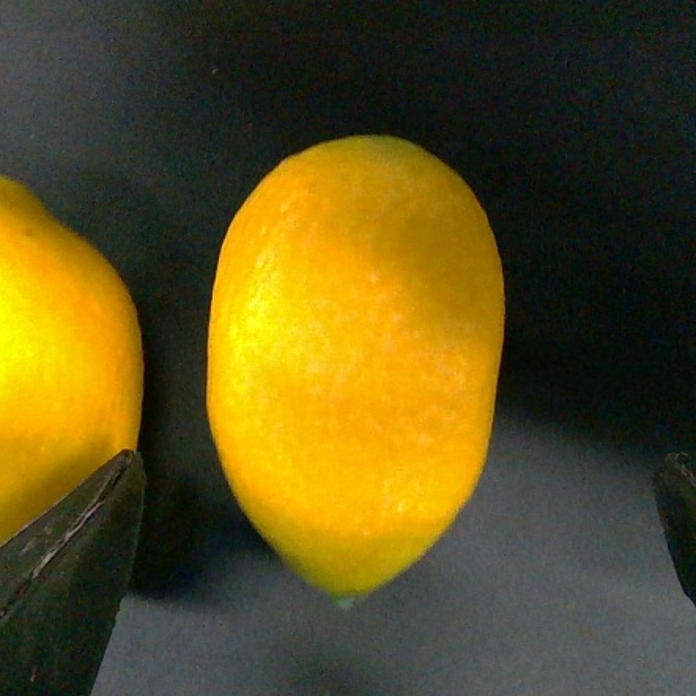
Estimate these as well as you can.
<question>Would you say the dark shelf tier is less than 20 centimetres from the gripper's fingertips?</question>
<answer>yes</answer>
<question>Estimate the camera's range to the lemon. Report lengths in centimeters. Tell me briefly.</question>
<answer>9.4 centimetres, roughly.</answer>
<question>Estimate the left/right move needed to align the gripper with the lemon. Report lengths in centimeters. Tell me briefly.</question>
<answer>Something like 0.6 centimetres to the left.</answer>
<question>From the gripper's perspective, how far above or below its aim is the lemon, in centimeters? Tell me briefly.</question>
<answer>It's 2.0 centimetres up.</answer>
